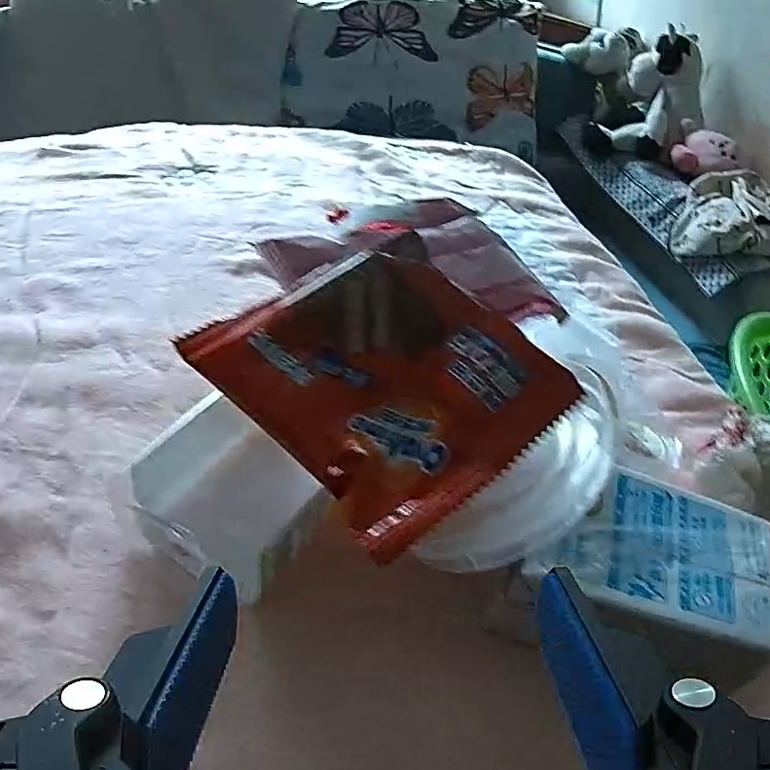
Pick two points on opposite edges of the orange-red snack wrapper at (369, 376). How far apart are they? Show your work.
True size ~ 7.7 cm
Opposite edges: (290, 452), (460, 291)
Size in the image = sqrt((460 - 290)**2 + (452 - 291)**2) = 234 px
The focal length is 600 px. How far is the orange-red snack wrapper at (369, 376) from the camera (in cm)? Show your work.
Distance = focal length * true size / size in the image = 600 * 7.7 / 234 = 19.7 cm
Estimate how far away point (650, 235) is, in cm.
107.6
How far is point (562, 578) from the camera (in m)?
0.108
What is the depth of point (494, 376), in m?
0.184
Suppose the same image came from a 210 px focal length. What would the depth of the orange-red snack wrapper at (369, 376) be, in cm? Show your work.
Distance = focal length * true size / size in the image = 210 * 7.7 / 234 = 6.9 cm
